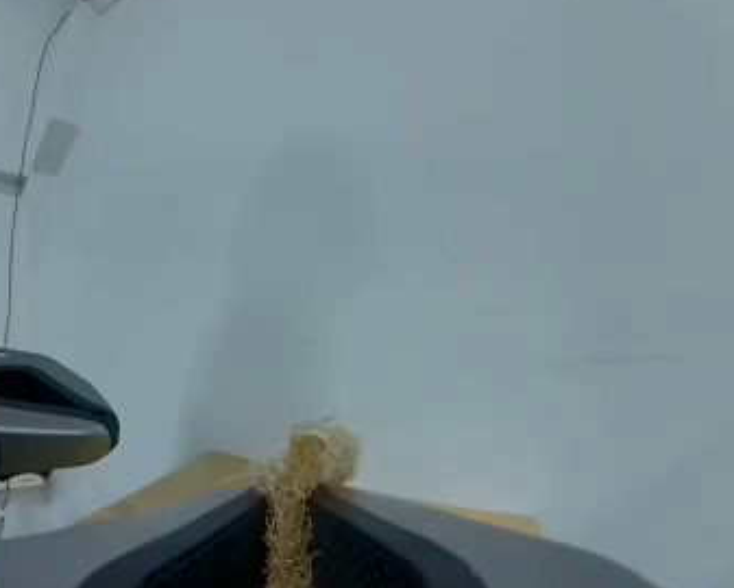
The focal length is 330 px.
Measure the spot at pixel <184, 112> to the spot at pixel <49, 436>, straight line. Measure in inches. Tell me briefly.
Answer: Around 29.0 inches.
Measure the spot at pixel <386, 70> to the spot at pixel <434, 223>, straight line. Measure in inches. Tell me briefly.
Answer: Around 10.5 inches.
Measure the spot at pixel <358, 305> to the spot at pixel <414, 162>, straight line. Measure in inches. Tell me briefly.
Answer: Around 9.2 inches.
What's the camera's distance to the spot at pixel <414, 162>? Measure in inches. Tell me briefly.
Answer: The depth is 19.4 inches.
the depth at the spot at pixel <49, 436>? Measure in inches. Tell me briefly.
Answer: 3.7 inches.
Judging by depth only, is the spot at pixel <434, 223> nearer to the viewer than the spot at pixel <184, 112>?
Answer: yes
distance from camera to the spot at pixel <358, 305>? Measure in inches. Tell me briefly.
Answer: Close to 20.3 inches.
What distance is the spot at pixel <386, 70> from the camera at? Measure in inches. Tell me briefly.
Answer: Approximately 19.7 inches.
